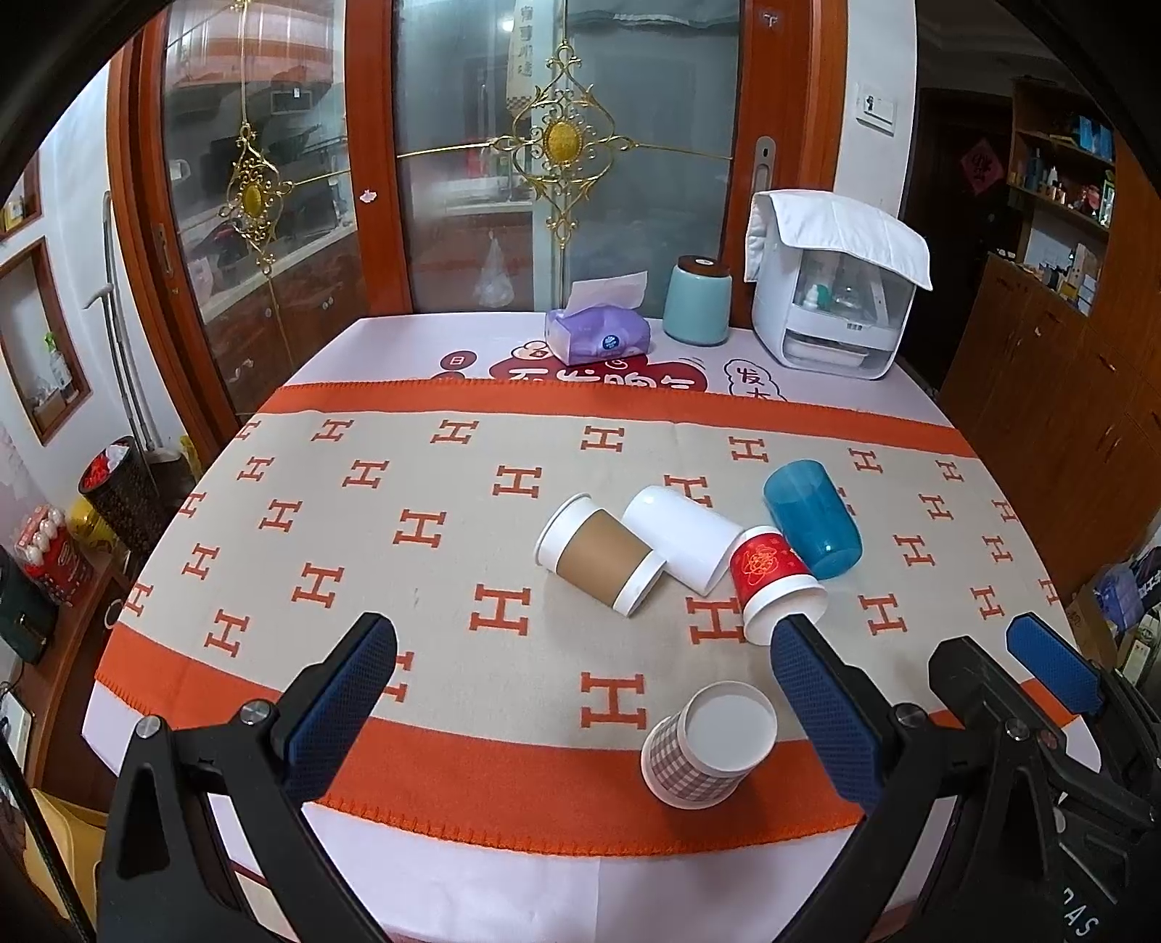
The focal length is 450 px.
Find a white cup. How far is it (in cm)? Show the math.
Location: (682, 537)
Edges: (628, 506), (728, 564)
Size in pixels = sqrt((728 - 628)^2 + (564 - 506)^2) = 116 px
True size ≈ 9.4 cm
Depth = focal length * true size / size in pixels = 450 * 9.4 / 116 = 36.5 cm
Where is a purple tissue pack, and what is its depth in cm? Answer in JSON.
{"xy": [598, 331], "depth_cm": 60.9}
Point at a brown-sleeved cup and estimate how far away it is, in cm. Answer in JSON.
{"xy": [598, 555], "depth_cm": 31.7}
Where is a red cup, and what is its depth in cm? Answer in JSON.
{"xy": [781, 584], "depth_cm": 28.7}
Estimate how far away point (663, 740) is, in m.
0.23
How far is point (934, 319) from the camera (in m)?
1.86
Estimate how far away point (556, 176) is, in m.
0.63
